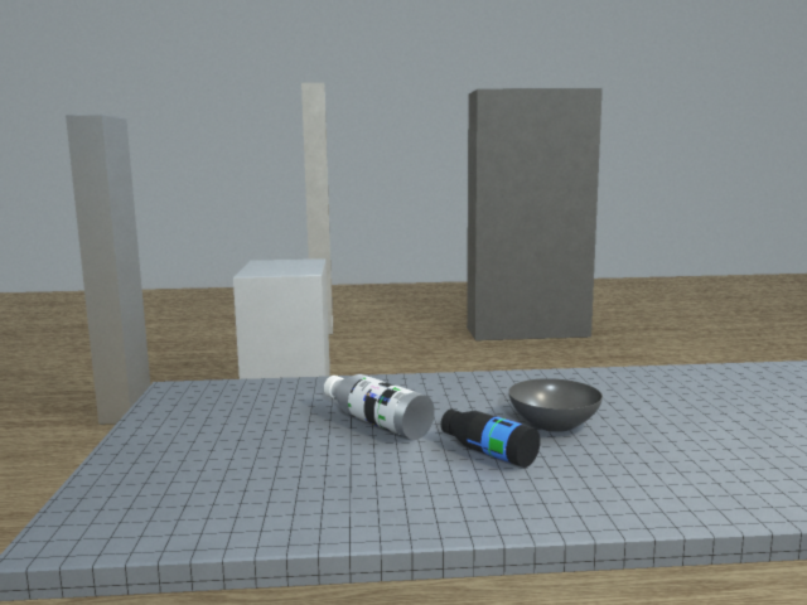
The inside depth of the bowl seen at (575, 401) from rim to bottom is 3.7 cm.
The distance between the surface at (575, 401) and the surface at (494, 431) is 18.8 cm.
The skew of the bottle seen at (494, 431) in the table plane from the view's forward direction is 45 deg.
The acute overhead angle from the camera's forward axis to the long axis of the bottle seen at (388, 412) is 44 deg.
